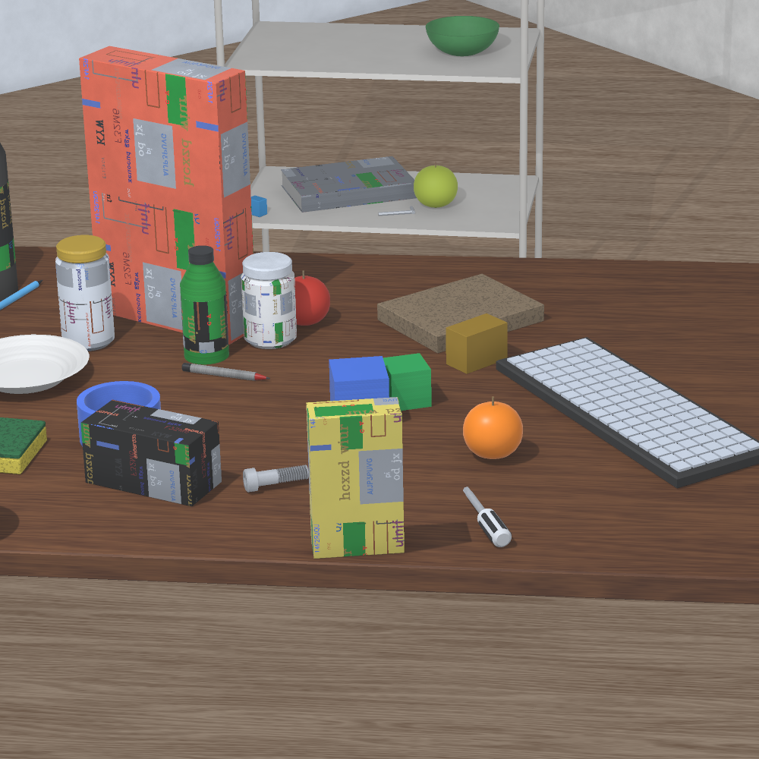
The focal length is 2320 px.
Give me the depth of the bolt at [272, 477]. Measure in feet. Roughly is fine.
8 ft
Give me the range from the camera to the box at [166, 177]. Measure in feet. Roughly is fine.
9 ft
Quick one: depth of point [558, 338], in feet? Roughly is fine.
9 ft
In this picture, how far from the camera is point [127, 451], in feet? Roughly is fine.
8 ft
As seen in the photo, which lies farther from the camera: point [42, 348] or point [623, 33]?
Point [623, 33]
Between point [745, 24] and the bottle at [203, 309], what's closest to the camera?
The bottle at [203, 309]
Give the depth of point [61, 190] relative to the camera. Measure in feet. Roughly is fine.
17 ft
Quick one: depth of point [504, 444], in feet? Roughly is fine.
8 ft
